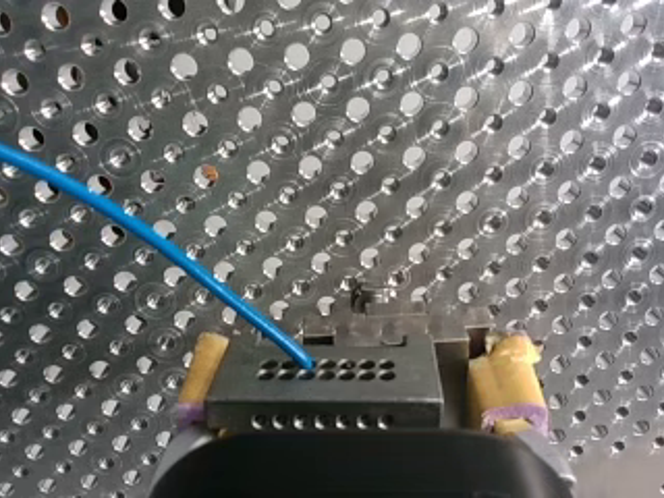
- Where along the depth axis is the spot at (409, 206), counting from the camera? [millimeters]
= 251
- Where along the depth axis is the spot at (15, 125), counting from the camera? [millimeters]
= 234
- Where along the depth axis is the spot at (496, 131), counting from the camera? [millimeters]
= 239
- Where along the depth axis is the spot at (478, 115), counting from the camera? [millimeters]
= 236
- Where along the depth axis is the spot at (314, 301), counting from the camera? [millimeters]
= 263
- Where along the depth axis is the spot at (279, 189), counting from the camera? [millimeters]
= 245
